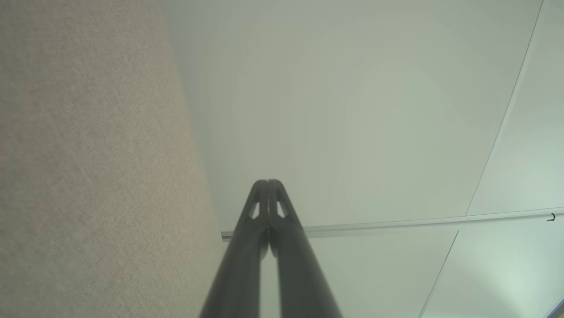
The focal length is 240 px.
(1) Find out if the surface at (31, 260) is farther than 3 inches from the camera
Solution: yes
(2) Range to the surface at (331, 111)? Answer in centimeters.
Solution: That's 77.4 centimeters.
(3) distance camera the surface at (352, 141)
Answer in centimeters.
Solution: About 82.5 centimeters from the camera.
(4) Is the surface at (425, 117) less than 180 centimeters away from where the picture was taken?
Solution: yes
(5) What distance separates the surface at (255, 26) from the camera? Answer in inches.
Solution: I'd say 25.7 inches.
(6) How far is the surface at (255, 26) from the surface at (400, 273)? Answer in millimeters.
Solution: I'd say 1220 millimeters.
